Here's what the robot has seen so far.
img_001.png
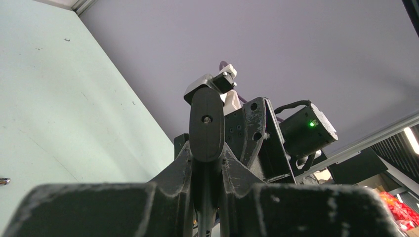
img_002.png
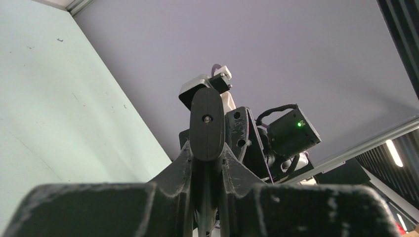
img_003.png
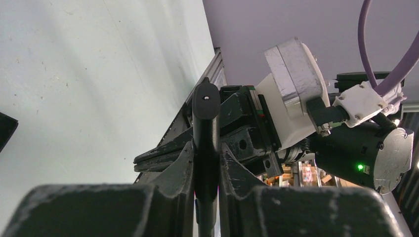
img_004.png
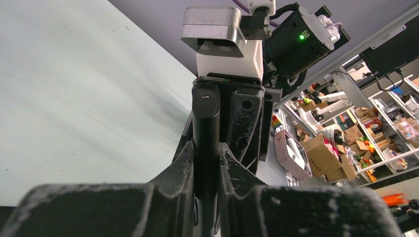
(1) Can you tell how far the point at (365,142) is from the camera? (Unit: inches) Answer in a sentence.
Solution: Its depth is about 150.8 inches.
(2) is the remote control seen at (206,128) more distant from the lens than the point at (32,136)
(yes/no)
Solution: No.
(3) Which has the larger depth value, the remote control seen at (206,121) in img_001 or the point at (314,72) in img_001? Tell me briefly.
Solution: The point at (314,72) in img_001, I'd say.
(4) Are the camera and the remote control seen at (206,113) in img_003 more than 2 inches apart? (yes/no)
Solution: Yes.
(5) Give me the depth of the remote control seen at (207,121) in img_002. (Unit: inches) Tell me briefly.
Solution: Maybe 3.5 inches.
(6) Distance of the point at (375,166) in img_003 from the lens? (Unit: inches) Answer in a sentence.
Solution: I'd say 6.3 inches.
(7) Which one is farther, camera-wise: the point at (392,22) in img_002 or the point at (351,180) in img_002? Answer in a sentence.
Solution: The more distant is the point at (351,180) in img_002.
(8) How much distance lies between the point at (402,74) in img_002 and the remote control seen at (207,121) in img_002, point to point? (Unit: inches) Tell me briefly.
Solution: Straight line: 38.7 inches.
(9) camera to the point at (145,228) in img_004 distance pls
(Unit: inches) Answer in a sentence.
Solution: The camera is 1.4 inches from the point at (145,228) in img_004.
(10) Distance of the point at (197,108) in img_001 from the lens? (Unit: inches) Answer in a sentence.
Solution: The camera is 3.5 inches from the point at (197,108) in img_001.
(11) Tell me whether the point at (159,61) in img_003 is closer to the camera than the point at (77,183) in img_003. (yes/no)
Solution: No.
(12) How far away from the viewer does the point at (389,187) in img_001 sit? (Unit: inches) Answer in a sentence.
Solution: The point at (389,187) in img_001 sits about 159.7 inches away.
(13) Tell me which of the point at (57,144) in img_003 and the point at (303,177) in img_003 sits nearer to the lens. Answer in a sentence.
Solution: Pretty sure it's the point at (57,144) in img_003.
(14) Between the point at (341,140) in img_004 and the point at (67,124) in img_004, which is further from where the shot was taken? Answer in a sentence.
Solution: My answer is the point at (341,140) in img_004.
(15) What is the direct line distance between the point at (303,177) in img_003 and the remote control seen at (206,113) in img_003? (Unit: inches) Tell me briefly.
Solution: Roughly 182.0 inches in a straight line.
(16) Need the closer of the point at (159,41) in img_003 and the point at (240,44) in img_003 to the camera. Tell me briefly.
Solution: the point at (159,41) in img_003
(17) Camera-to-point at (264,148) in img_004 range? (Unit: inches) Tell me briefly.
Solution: Somewhere near 8.6 inches.
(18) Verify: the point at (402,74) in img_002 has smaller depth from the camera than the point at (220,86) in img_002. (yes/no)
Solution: No.
